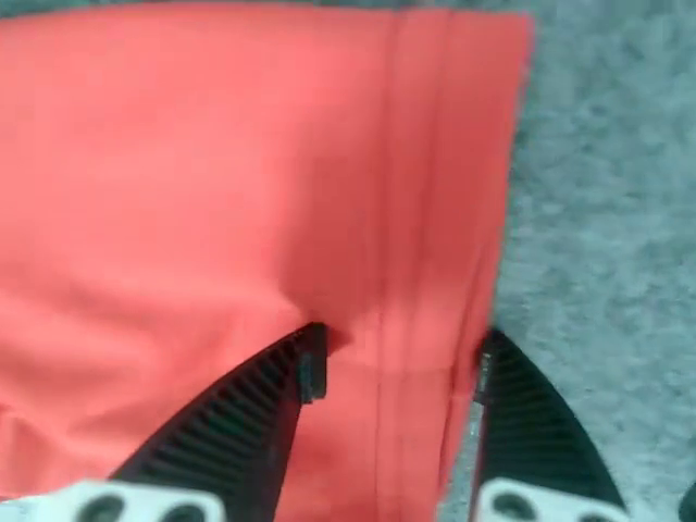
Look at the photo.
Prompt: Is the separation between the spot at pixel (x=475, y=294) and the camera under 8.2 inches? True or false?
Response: true

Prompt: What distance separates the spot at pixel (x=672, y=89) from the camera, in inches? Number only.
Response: 3.5

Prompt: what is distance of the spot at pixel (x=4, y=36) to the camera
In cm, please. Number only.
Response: 10.2

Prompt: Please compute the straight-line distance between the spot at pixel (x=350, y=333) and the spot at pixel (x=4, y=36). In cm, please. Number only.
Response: 10.1

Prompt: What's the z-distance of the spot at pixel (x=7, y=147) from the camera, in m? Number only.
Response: 0.112

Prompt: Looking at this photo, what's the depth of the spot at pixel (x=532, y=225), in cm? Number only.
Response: 10.8

